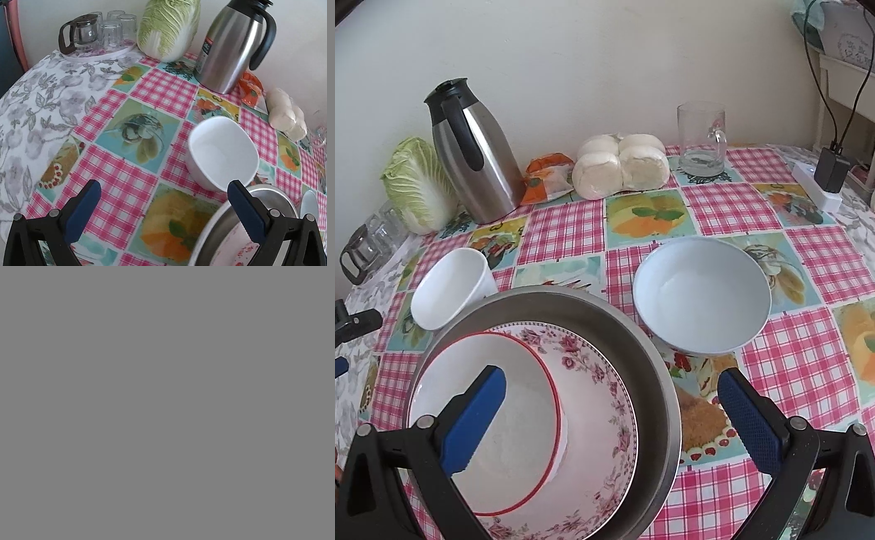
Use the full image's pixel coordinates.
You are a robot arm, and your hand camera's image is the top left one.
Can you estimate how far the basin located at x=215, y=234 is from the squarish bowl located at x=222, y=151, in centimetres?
~15.4 centimetres
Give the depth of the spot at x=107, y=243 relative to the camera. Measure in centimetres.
~15.3 centimetres
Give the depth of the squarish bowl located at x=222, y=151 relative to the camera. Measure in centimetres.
~25.5 centimetres
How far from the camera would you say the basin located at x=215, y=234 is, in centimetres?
~13.5 centimetres
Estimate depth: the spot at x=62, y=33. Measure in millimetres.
~276 millimetres
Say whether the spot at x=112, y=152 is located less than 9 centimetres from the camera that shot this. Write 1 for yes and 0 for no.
0
